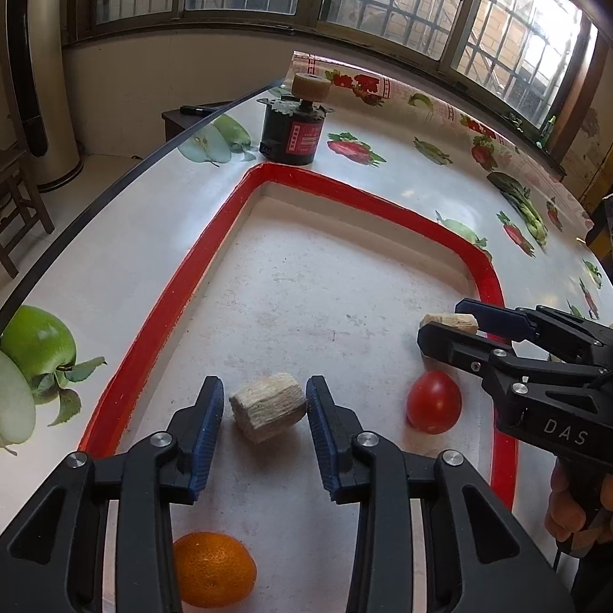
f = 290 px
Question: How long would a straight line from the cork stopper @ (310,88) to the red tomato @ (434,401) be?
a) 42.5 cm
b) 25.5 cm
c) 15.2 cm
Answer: b) 25.5 cm

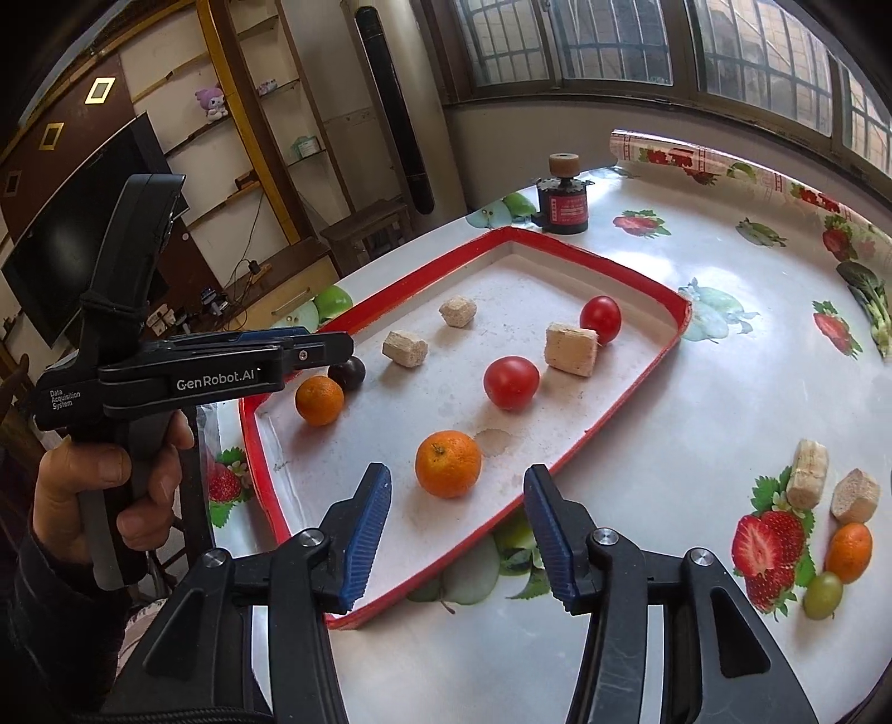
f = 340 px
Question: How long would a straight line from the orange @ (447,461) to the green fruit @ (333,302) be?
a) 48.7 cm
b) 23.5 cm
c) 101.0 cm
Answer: b) 23.5 cm

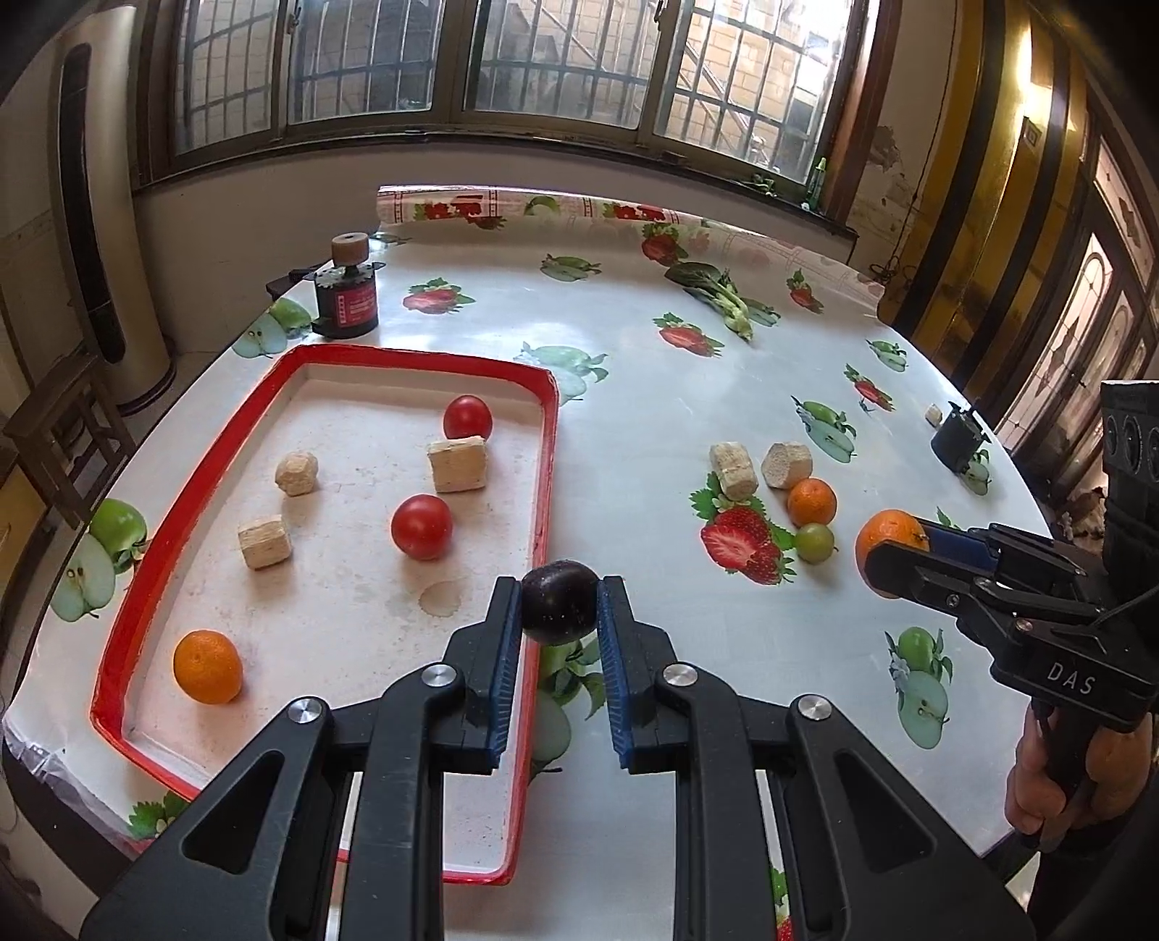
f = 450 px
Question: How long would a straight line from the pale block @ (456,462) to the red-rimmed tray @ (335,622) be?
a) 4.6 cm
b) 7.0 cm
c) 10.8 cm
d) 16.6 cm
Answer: c) 10.8 cm

